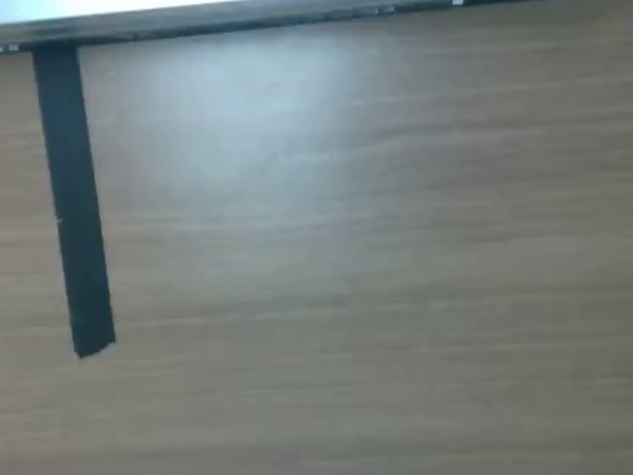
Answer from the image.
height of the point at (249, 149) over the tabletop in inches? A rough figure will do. 0
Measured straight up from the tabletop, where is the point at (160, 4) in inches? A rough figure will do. 3
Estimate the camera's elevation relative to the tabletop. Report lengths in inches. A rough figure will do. 18
